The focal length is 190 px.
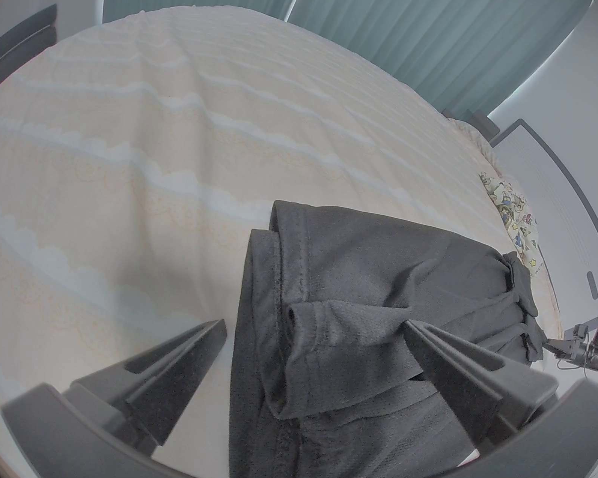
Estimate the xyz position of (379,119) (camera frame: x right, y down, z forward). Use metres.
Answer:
(0.137, -0.208, 0.286)

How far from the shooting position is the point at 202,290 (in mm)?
87

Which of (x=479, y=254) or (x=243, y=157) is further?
(x=479, y=254)

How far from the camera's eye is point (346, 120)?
0.23 meters

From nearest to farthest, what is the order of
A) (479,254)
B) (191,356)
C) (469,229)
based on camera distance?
(191,356) → (479,254) → (469,229)

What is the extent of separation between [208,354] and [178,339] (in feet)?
0.05

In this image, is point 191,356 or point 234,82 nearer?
point 191,356

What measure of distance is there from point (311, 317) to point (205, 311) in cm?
4.9

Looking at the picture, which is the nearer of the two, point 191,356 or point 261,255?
point 191,356

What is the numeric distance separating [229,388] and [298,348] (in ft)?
0.12

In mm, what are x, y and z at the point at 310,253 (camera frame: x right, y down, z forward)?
(6, 8, 103)

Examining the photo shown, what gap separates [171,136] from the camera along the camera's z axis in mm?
115

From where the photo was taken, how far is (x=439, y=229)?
0.18m

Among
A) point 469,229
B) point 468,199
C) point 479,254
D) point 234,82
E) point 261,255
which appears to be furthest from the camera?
point 468,199

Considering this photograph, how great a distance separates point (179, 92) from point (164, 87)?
21 millimetres

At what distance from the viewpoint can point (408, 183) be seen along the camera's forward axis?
0.707 feet

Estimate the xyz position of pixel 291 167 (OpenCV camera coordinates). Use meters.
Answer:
(-0.007, -0.055, 0.146)

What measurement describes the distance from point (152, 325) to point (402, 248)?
163 mm

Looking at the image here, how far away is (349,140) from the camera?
0.20m

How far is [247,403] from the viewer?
2.68 inches

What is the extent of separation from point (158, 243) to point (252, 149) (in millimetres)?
95

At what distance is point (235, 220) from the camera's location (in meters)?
0.11

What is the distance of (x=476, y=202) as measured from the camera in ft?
1.11
